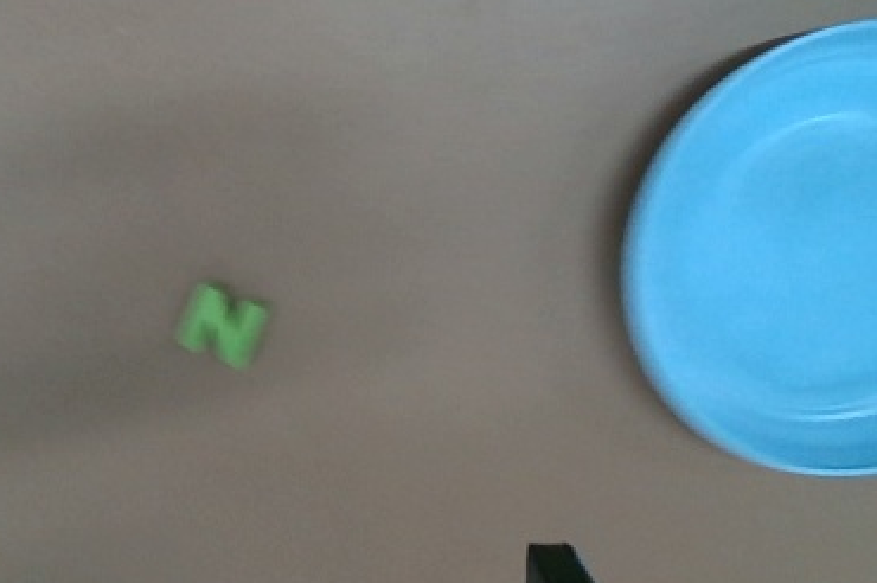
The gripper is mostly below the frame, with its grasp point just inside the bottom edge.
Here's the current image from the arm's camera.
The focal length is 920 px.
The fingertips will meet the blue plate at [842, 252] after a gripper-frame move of 24.4cm to the right, 2.2cm up and 23.8cm forward.
